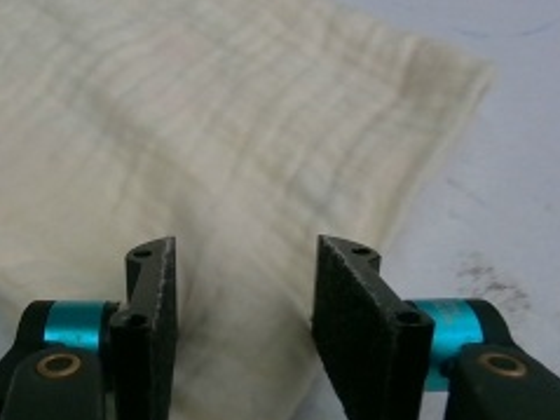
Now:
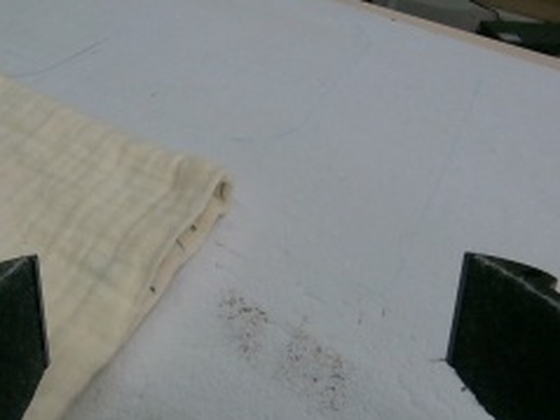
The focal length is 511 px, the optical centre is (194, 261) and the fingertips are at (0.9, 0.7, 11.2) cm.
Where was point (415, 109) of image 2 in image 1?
out of view
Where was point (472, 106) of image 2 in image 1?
out of view
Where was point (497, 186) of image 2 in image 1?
out of view
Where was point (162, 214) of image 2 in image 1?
[397, 130]
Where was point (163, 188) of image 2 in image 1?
[391, 92]
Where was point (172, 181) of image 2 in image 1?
[402, 83]
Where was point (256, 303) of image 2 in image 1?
[512, 279]
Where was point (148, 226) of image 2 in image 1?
[380, 145]
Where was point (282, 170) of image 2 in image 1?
[539, 83]
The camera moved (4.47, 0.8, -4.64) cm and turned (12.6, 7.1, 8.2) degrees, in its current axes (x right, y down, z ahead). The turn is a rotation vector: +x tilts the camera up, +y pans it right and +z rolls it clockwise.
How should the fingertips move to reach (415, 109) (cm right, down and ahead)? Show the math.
In image 1: out of view, so can't triangulate
Depth ~ 27.8 cm
Right of the camera ~ 12.1 cm
Down from the camera ~ -8.4 cm
Offset = (right, down, depth) - fingertips = (12.1, -8.4, 27.8) - (0.9, 0.7, 11.2) = (11.2, -9.1, 16.6) cm
Would closing now pinch that exact spot? no
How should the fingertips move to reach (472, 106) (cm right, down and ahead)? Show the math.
In image 1: out of view, so can't triangulate
Depth ~ 28.4 cm
Right of the camera ~ 15.6 cm
Down from the camera ~ -8.7 cm
Offset = (right, down, depth) - fingertips = (15.6, -8.7, 28.4) - (0.9, 0.7, 11.2) = (14.7, -9.4, 17.2) cm
Would closing now pinch that exact spot? no
